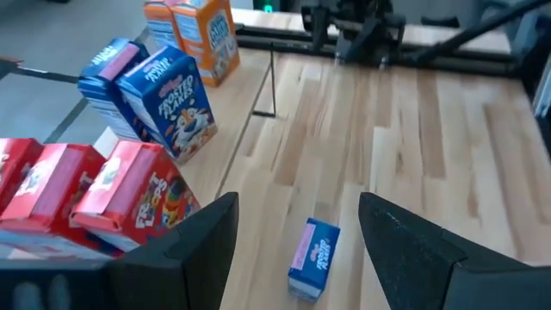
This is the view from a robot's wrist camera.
Looking through the camera, the blue box at (312, 258) is about thirty-one centimetres away.
As the crow flies, the surface at (222, 287) to the blue box at (312, 258) is twenty-four centimetres.
The picture puts the surface at (173, 102) at a depth of thirty centimetres.
The depth at the surface at (222, 287) is nine centimetres.
The camera's distance to the surface at (195, 173) comes out to thirty-five centimetres.
As the crow flies, the surface at (195, 173) to the surface at (377, 82) is forty-nine centimetres.
The surface at (14, 228) appears at a camera distance of twenty centimetres.
